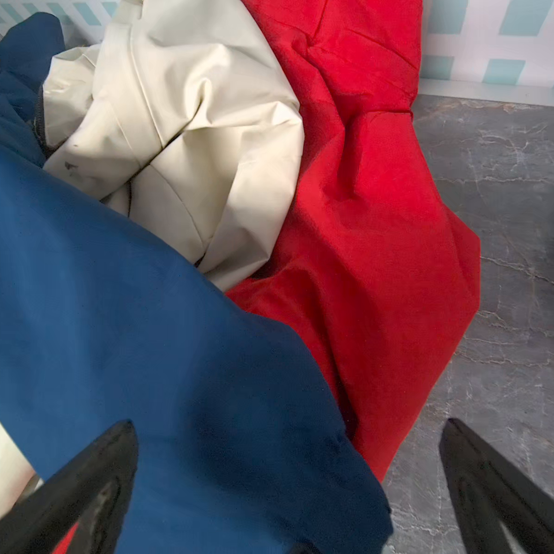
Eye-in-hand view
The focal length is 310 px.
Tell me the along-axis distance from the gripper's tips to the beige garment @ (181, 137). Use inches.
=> Roughly 6.7 in.
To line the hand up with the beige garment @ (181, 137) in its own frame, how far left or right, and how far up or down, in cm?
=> Left 7.8 cm, then up 6.7 cm.
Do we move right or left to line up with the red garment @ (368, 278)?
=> Right.
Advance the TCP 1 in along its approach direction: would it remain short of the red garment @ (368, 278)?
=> Yes.
